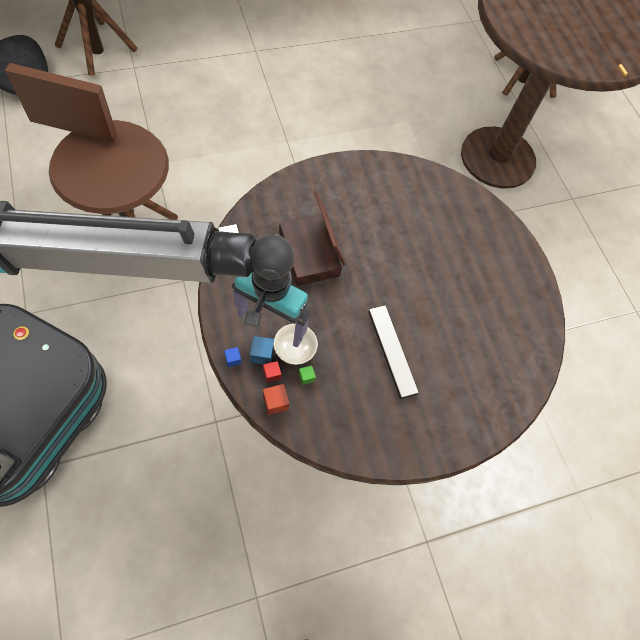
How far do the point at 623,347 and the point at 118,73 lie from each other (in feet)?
8.47

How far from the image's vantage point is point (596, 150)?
2840 millimetres

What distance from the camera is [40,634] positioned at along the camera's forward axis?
178.4cm

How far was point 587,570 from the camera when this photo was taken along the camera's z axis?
200.7 cm

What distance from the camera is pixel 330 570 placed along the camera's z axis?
1.93 metres

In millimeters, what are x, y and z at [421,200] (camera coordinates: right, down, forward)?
(287, -338, 1647)

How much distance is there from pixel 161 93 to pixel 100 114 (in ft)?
3.10

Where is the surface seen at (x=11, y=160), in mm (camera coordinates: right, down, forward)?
(-1329, -687, 2509)

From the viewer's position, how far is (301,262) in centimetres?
147.4

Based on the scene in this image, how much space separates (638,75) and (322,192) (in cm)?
119.9

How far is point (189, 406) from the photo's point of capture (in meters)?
2.12

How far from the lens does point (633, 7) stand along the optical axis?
6.888 feet

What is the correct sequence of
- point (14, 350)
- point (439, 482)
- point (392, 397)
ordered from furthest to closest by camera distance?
1. point (439, 482)
2. point (14, 350)
3. point (392, 397)

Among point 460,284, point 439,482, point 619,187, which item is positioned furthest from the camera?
point 619,187

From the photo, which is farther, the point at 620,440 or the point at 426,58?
the point at 426,58

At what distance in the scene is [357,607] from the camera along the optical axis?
1894 millimetres

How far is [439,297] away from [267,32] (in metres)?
2.12

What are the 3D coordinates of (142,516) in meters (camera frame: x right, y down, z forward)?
(-0.595, 0.659, 1.952)

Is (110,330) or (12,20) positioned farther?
(12,20)

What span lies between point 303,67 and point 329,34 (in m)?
0.28

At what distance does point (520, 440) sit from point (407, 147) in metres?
1.42

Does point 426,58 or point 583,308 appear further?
point 426,58

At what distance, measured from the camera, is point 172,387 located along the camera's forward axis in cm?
214.9
